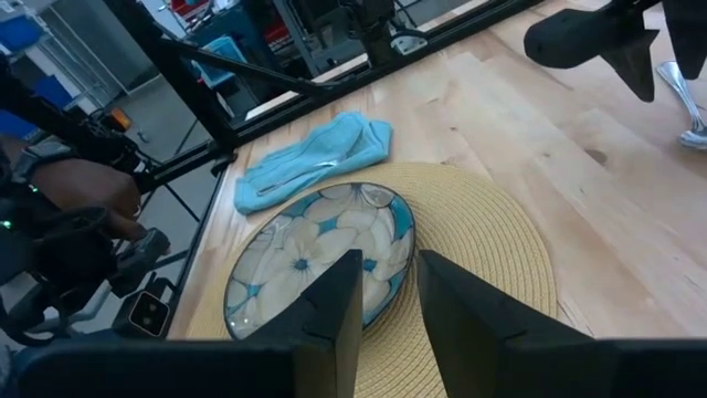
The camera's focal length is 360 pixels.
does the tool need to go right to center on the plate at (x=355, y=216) no
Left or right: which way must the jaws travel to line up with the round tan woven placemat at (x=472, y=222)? right
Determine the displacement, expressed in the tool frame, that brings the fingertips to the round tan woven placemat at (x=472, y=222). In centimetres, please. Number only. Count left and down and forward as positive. -9.9, 8.1, 21.6
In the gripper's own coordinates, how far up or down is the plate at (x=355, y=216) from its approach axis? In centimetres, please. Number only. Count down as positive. 10.1
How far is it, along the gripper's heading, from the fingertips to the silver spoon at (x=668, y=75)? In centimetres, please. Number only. 29.6
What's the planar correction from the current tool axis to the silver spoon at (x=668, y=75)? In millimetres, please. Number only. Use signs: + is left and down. -313, -50
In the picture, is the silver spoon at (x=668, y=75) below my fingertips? no
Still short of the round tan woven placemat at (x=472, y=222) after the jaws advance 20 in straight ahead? no
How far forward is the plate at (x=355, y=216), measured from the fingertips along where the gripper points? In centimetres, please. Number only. 28.1
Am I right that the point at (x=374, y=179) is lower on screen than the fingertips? no
